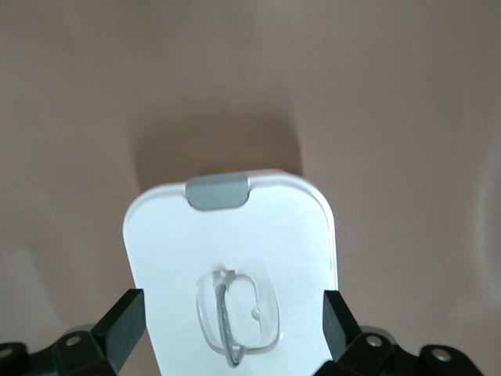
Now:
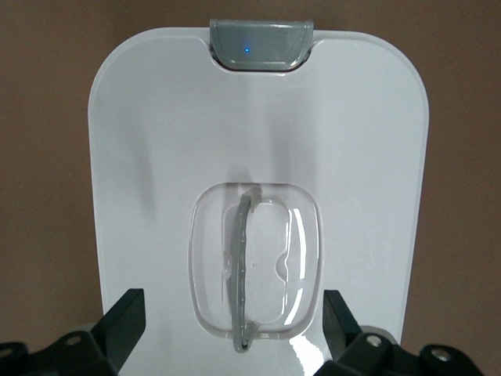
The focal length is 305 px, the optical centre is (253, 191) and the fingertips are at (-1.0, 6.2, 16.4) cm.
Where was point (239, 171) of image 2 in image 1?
[218, 264]
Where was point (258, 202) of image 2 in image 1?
[233, 279]
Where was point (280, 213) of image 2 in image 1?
[248, 284]
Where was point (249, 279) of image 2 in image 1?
[236, 322]
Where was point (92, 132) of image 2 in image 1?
[128, 252]
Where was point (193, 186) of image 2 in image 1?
[192, 275]
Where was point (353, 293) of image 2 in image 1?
[303, 325]
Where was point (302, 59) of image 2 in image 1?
[244, 199]
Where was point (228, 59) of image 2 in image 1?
[198, 205]
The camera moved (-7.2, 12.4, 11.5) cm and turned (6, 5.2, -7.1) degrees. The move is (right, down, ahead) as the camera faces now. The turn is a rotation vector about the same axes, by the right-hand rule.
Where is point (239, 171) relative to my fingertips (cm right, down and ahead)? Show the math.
Match in image 1: (218, 264)
Lens distortion: small
With the camera's turn undone = (218, 264) rotated by (-6, -5.2, 7.1) degrees = (177, 293)
Shift in y = 293 - 171 = 122 px
Pixels from centre = 293 - 191 = 102 px
Depth = (focal length · move down - pixels from centre · move ahead) / shift = (305 · 12.4 - 102 · 11.5) / 122 = (3782 - 1173) / 122 = 2609 / 122 = 21.4 cm
Right of the camera = (x - centre x) · depth / focal length = (239 - 253) · 21.4 / 305 = -1.0 cm
Down from the camera = (y - centre y) · depth / focal length = (171 - 191) · 21.4 / 305 = -1.4 cm
Offset = (right, down, depth) - fingertips = (-1.0, -1.4, 21.4) - (-1.0, 6.2, 16.4) = (0.0, -7.6, 5.0) cm
Between the fingers? no
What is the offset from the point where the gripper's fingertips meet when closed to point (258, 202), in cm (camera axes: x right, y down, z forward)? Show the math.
Match in image 1: (233, 279)
Lens distortion: small
With the camera's turn undone = (233, 279) rotated by (-6, -5.2, 7.1) degrees = (190, 311)
Shift in y = 311 - 202 = 109 px
Pixels from centre = 311 - 191 = 120 px
Depth = (focal length · move down - pixels from centre · move ahead) / shift = (305 · 12.4 - 120 · 11.5) / 109 = (3782 - 1380) / 109 = 2402 / 109 = 22.0 cm
Right of the camera = (x - centre x) · depth / focal length = (258 - 253) · 22.0 / 305 = 0.4 cm
Down from the camera = (y - centre y) · depth / focal length = (202 - 191) · 22.0 / 305 = 0.8 cm
Offset = (right, down, depth) - fingertips = (0.4, 0.8, 22.0) - (-1.0, 6.2, 16.4) = (1.4, -5.4, 5.6) cm
Between the fingers? no
